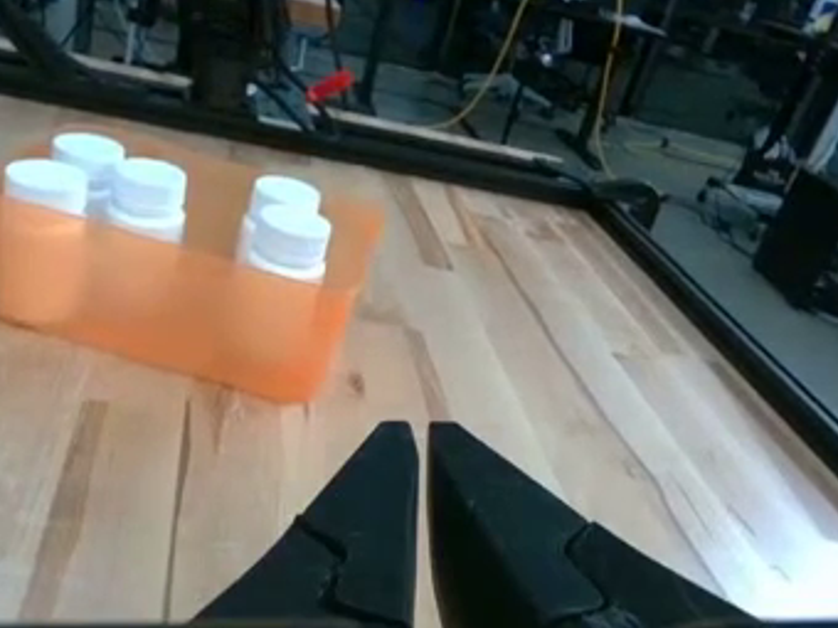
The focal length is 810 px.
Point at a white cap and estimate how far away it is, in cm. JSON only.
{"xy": [45, 183], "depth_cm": 35.9}
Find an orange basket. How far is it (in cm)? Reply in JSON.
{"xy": [154, 299], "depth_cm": 36.2}
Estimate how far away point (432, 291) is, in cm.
53.3
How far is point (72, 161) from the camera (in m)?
0.40
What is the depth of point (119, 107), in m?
0.68
